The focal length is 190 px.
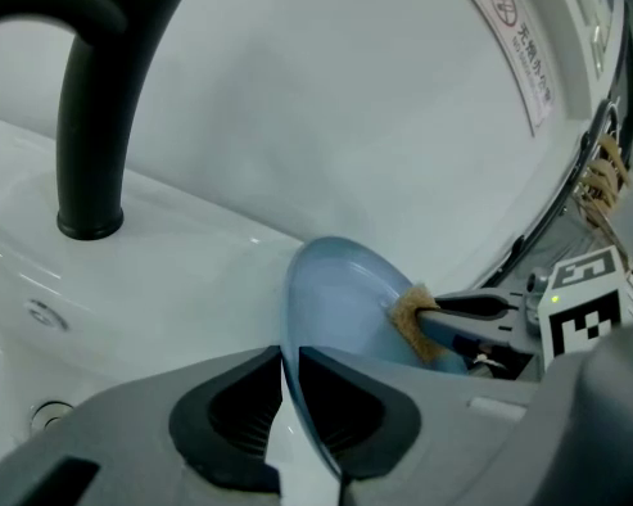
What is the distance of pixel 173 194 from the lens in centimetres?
13.8

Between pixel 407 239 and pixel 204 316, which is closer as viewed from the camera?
pixel 204 316

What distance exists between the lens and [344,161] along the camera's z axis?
7.56 inches

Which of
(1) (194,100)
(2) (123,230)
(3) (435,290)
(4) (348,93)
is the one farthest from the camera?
(3) (435,290)

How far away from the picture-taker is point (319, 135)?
17.0 cm

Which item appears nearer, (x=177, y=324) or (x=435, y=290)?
(x=177, y=324)

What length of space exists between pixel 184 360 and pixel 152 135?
0.189 metres

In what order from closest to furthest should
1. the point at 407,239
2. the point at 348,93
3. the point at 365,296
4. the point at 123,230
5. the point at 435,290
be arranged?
the point at 123,230, the point at 348,93, the point at 365,296, the point at 407,239, the point at 435,290

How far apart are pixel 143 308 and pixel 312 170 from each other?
18.6 centimetres

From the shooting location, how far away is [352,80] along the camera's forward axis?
0.144m

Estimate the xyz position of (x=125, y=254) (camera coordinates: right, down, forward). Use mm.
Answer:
(-120, 1, 88)

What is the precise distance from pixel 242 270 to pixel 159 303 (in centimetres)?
6.8

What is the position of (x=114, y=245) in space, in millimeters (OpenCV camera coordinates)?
(-127, -5, 85)

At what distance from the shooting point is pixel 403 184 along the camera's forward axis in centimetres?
22.4

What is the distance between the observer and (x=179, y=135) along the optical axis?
0.133 m

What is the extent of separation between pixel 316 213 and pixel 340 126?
0.318 feet

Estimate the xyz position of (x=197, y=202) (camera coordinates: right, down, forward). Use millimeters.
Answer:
(-106, -46, 151)

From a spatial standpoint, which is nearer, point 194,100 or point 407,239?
point 194,100

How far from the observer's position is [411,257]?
1.011 feet

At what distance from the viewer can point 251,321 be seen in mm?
131

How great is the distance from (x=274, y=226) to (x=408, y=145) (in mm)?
179

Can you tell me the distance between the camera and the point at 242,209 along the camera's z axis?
0.197 metres

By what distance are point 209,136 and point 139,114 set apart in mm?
71
